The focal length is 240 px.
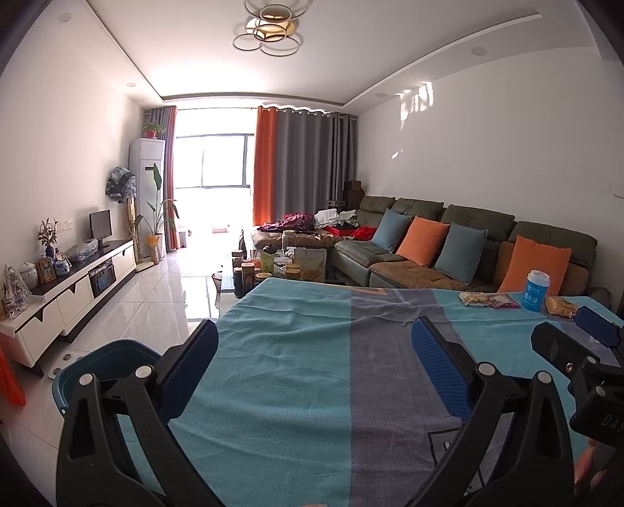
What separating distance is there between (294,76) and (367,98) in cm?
113.7

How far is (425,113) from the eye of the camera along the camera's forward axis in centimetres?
222.8

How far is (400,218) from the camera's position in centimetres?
223.1

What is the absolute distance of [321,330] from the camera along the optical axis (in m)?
0.320

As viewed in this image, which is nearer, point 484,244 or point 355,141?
point 484,244

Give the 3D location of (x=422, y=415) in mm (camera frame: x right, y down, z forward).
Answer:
(100, 156, 172)

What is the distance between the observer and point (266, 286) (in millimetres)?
467

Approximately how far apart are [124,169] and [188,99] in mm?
1419

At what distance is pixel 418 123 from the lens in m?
2.368

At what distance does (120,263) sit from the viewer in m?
1.937

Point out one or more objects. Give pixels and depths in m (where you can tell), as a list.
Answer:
- white TV cabinet [74, 285]
- packets [490, 300]: 0.396 m
- cluttered coffee table [281, 265]: 1.216 m
- bag [561, 306]
- dark blue bin [105, 367]
- cup [537, 291]

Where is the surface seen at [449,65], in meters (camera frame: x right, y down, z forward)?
(1.266, -1.779, 1.512)

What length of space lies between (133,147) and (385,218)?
140.82 inches

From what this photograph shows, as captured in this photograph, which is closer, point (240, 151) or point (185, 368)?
point (185, 368)

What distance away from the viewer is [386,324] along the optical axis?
1.125 ft

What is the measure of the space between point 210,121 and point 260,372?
166.15 inches

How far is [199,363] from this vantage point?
0.080 m

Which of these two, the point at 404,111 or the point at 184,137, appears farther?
the point at 184,137
